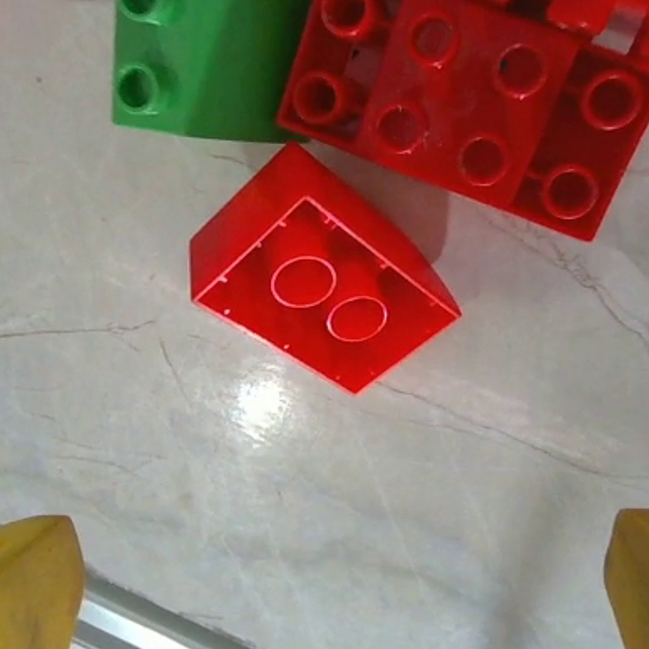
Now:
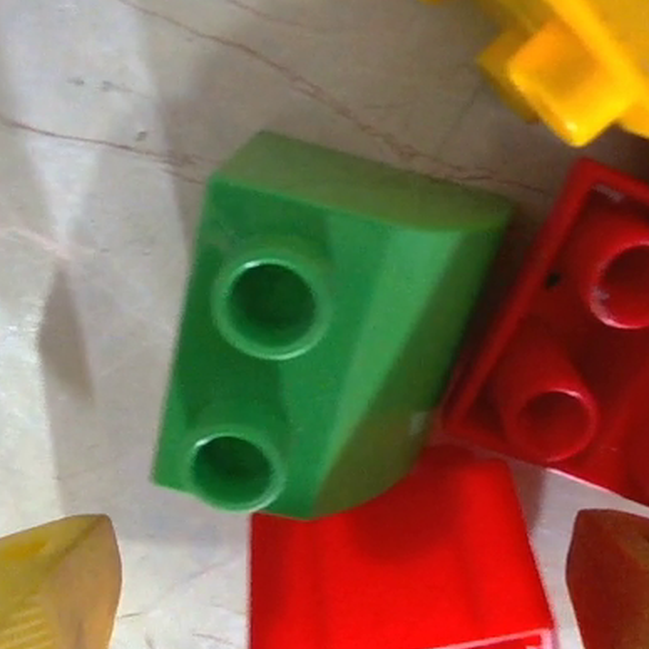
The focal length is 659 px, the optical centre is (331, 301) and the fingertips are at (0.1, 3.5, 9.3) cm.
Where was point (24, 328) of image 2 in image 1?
[83, 120]
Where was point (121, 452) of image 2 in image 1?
[136, 197]
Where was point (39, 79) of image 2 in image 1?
out of view
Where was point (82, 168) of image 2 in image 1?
[107, 15]
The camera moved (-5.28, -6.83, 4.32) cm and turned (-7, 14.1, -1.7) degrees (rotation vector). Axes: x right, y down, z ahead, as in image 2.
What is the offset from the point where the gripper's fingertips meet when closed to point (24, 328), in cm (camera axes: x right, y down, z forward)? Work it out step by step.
Same point in image 1: (83, 120)
Lens distortion: small
Corrected for the turn = (83, 120) rotated by (7, -14.1, 1.7) degrees = (-136, -15)
Disparity in y = -15 − 328 = -343 px
Pixels from centre = -15 − 301 = -316 px
Depth = (focal length × move down − pixels from centre × move ahead) / disparity = (659 × (-6.83) − (-316) × 4.32) / (-343) = (-4500.97 − (-1365.12)) / (-343) = -3135.85 / (-343) = 9.1 cm
Right of the camera = (x − centre x) × depth / focal length = (24 − 331) × 9.1 / 659 = -4.2 cm
Down from the camera = (y − centre y) × depth / focal length = (328 − 301) × 9.1 / 659 = 0.4 cm
Offset = (right, down, depth) − fingertips = (-4.2, 0.4, 9.1) − (0.1, 3.5, 9.3) = (-4.3, -3.1, -0.2) cm
Between the fingers? no
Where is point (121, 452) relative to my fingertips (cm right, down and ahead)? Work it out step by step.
Same point in image 1: (136, 197)
Lens distortion: small
Corrected for the turn = (136, 197) rotated by (7, -14.1, 1.7) degrees = (-63, 85)
Disparity in y = 85 − 452 = -367 px
Pixels from centre = 85 − 301 = -216 px
Depth = (focal length × move down − pixels from centre × move ahead) / disparity = (659 × (-6.83) − (-216) × 4.32) / (-367) = (-4500.97 − (-933.12)) / (-367) = -3567.85 / (-367) = 9.7 cm
Right of the camera = (x − centre x) × depth / focal length = (121 − 331) × 9.7 / 659 = -3.1 cm
Down from the camera = (y − centre y) × depth / focal length = (452 − 301) × 9.7 / 659 = 2.2 cm
Offset = (right, down, depth) − fingertips = (-3.1, 2.2, 9.7) − (0.1, 3.5, 9.3) = (-3.2, -1.3, 0.4) cm
Between the fingers? maybe
